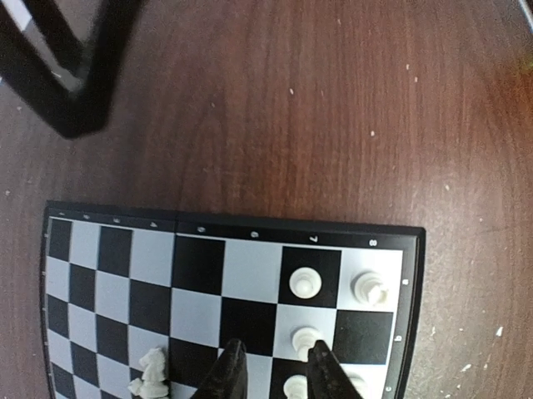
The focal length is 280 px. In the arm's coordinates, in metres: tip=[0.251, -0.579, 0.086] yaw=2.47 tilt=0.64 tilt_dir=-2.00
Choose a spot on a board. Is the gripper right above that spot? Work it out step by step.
Board: pixel (137, 280)
Spot straight below the gripper: (293, 324)
Offset right in the image: about -0.098 m
Offset up in the image: about 0.019 m
Image right, in the arm's axes = (cos(yaw), sin(yaw)) = (cos(2.47), sin(2.47)) = (-0.783, 0.622)
Image up, in the arm's axes = (-sin(yaw), cos(yaw)) = (-0.622, -0.783)
Move = offset right * image right + offset up * image up = -0.098 * (-0.783, 0.622) + 0.019 * (-0.622, -0.783) = (0.065, -0.076) m
New position = tip + move = (0.251, -0.579) + (0.065, -0.076) = (0.316, -0.655) m
Length of the move = sqrt(0.065^2 + (-0.076)^2) = 0.100 m
Lined up (within 0.02 m)? 0.100 >= 0.02, so no
